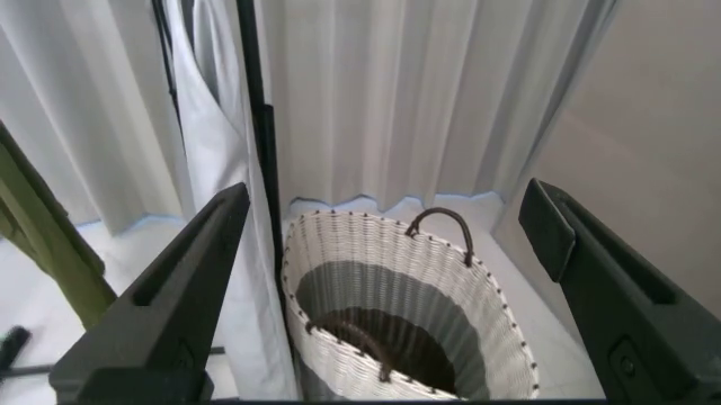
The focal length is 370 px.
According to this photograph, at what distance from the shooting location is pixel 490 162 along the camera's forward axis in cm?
156.8

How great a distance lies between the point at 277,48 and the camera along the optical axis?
3.483ft

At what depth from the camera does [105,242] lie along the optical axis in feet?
4.16

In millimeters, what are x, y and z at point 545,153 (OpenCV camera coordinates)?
(652, -163, 1242)

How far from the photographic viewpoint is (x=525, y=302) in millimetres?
1234

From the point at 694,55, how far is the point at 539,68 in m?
0.52

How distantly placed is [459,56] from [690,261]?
825 mm

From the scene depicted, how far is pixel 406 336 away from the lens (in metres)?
0.91

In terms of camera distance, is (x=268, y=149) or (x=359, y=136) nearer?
(x=268, y=149)

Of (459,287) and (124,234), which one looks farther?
(124,234)

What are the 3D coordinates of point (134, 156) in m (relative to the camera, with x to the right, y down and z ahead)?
(-0.748, -0.148, 1.219)

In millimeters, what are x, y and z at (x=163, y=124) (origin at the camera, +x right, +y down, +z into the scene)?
(-614, -245, 1155)

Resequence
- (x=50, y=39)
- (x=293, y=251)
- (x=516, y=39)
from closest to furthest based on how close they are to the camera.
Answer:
(x=293, y=251)
(x=50, y=39)
(x=516, y=39)

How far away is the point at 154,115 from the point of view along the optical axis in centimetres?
112.6

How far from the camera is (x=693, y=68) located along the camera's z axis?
79.8cm

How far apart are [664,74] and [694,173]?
24.9 cm

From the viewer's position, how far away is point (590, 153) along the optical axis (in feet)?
3.49

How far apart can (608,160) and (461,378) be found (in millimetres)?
729

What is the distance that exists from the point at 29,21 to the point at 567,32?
5.131ft

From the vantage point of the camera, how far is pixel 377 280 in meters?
0.89

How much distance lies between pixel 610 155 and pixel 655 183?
0.15 m

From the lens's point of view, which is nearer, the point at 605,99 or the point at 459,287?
the point at 459,287

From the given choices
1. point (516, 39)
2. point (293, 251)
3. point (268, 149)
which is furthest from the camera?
point (516, 39)
